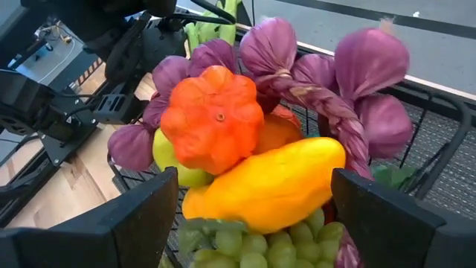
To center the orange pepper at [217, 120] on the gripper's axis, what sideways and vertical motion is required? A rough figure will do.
Shift 2 cm to the left and 1 cm up.
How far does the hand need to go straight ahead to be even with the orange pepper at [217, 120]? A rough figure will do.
About 5 cm along the axis.
